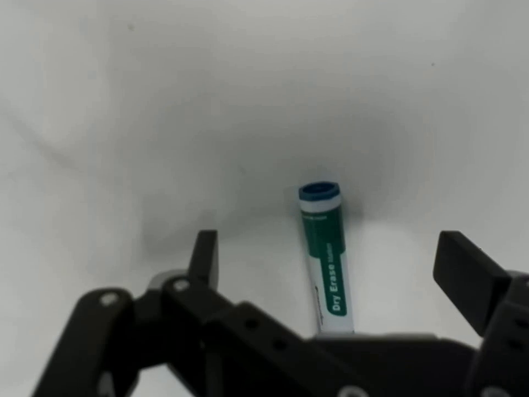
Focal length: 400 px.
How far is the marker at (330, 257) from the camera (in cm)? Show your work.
True size ≈ 1.8 cm
Edges: (309, 260), (345, 256)
Size in pixels = √((345 − 309)² + (260 − 256)²) = 36 px
Distance = focal length × true size / size in pixels = 400 × 1.8 / 36 = 20.0 cm
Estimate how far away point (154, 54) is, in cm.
17.8
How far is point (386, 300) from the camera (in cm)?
22.2
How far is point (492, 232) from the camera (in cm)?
21.1
